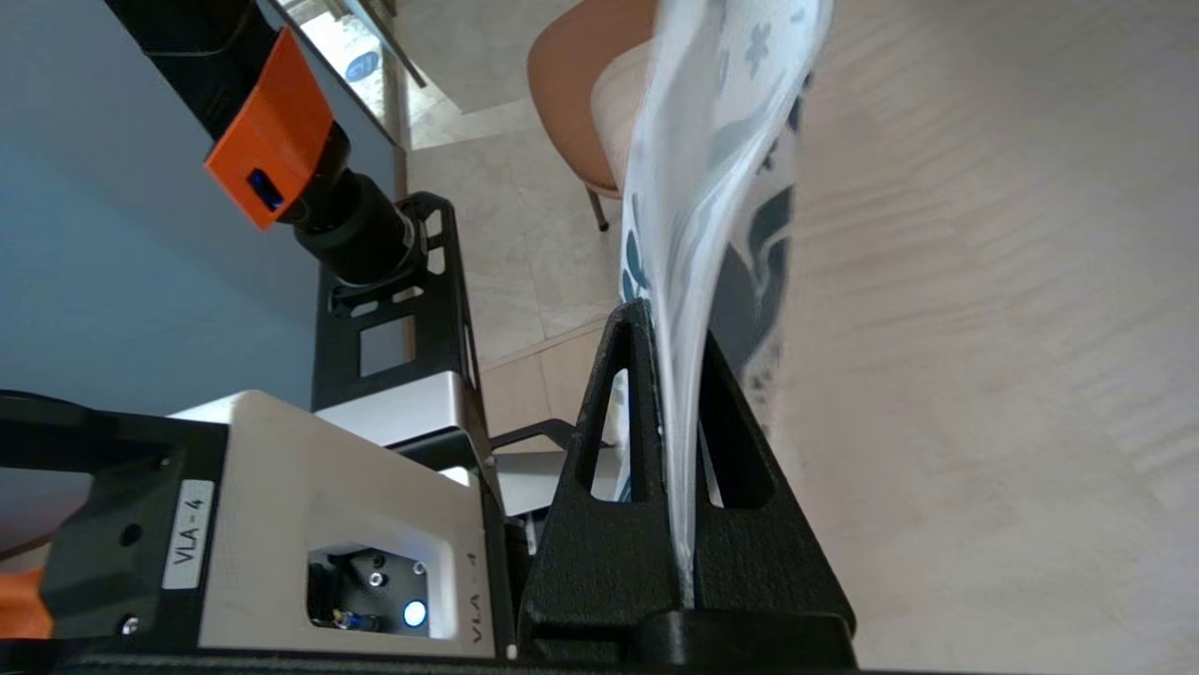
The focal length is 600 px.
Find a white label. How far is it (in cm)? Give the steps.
Location: (185, 554)
Endpoints: (179, 587), (198, 480)
Apparent size = sqrt((198 - 179)**2 + (587 - 480)**2) = 109 px
True size ~ 4.0 cm
Depth = focal length * true size / apparent size = 600 * 4.0 / 109 = 22.0 cm
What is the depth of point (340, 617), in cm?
45.0
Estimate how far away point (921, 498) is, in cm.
21.5
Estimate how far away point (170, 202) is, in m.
0.875
